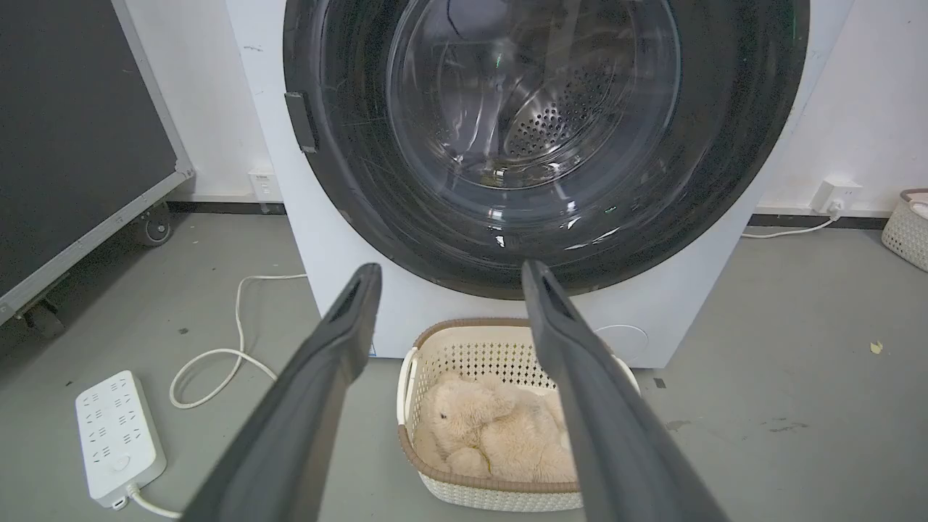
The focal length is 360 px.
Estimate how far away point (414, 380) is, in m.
0.506
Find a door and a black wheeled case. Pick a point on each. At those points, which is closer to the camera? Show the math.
Door: at (349, 182), depth ≈ 40.8 cm
Black wheeled case: at (73, 146), depth ≈ 71.9 cm
Compare the depths: 40.8 < 71.9
Closer: door
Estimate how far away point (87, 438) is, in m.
0.544
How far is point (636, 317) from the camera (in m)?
0.558
